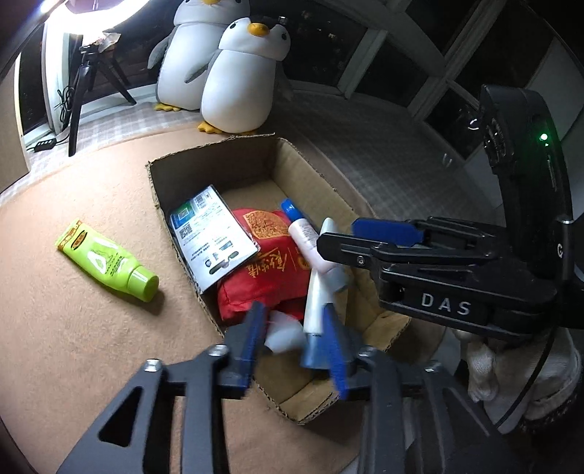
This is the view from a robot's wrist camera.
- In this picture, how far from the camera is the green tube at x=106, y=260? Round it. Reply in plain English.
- About 0.16 m.
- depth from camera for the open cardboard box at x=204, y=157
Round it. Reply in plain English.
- 0.22 m or so.
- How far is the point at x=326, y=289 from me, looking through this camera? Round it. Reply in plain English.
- Roughly 0.19 m.
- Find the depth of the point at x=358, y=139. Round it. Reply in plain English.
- Estimated at 0.50 m.
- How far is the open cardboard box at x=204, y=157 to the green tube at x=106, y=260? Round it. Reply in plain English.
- Around 0.15 m, point to point.
